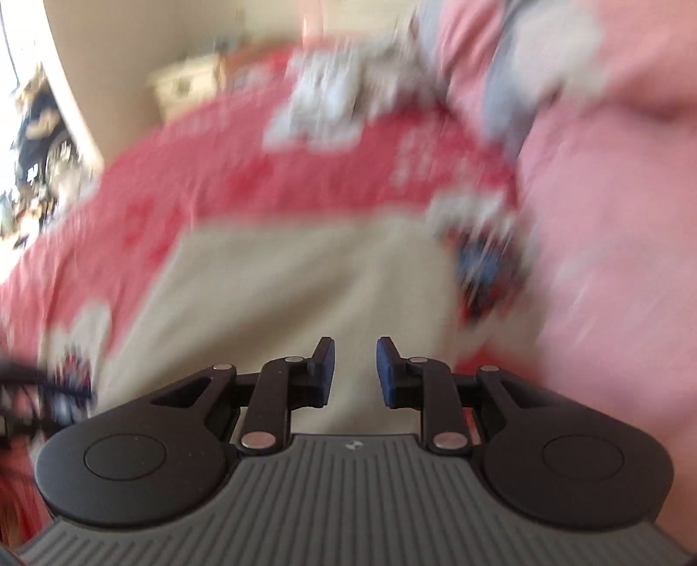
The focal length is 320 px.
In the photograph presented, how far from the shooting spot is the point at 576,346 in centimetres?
12.3

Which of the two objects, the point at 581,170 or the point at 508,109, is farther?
the point at 508,109

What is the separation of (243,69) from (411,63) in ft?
2.85

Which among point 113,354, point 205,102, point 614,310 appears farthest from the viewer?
point 205,102

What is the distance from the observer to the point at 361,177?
386 millimetres

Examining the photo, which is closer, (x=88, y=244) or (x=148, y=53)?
(x=88, y=244)

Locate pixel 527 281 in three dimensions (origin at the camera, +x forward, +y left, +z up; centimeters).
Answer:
(25.7, -15.1, -0.7)

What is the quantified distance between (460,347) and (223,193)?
13.77 inches

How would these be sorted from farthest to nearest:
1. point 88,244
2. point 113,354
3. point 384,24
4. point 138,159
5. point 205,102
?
point 384,24, point 205,102, point 138,159, point 88,244, point 113,354

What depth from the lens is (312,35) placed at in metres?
1.03

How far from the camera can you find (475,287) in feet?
0.85

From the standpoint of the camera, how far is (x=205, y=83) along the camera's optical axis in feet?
3.41

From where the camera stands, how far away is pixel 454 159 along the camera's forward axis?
394 millimetres

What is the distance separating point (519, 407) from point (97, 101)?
1.77 m

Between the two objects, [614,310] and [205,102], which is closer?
[614,310]

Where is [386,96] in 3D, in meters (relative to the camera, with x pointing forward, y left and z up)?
(0.474, -0.052, 0.286)

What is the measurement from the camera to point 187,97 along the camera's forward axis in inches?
44.19

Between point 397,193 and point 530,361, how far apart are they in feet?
0.75

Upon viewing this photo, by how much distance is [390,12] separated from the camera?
85.3cm

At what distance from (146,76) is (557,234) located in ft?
5.97

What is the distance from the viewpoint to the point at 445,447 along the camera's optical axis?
5.5 centimetres

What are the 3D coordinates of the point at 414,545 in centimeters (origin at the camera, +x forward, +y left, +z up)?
(3.4, -0.9, -3.9)

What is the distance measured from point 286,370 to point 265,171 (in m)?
0.39
